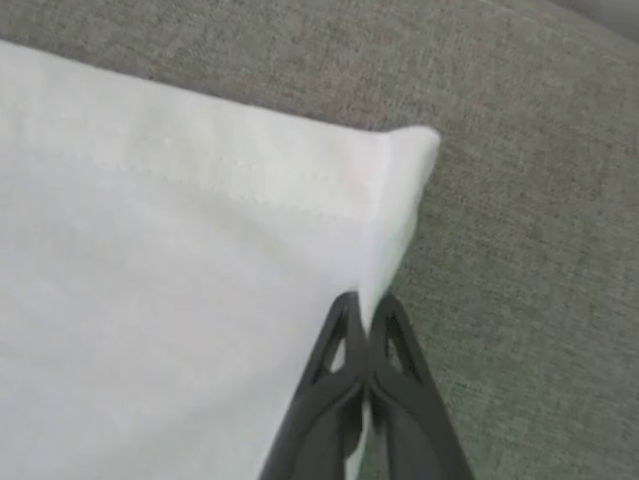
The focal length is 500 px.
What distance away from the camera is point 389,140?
114mm

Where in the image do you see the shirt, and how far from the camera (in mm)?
(26, 285), 107 mm

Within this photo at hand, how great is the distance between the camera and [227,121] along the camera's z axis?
11.0 cm

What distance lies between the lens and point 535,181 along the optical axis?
118 mm

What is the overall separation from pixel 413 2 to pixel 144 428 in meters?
0.12

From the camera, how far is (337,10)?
4.76 inches

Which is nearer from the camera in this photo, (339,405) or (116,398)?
(339,405)

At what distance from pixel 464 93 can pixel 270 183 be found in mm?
52

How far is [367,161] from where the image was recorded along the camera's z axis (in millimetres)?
112

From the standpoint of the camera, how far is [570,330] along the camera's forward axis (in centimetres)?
11.4

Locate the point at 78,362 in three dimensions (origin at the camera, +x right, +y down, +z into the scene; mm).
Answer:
(-48, 25, 105)

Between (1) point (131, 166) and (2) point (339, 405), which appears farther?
(1) point (131, 166)

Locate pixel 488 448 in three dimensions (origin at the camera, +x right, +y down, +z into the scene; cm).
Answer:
(3.8, 4.7, 11.0)

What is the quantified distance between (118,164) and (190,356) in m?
0.04

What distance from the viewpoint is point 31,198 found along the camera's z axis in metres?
0.11

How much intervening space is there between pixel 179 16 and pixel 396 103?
2.10 inches

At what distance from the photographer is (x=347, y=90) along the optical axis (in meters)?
0.12

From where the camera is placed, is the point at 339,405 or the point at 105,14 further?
the point at 105,14
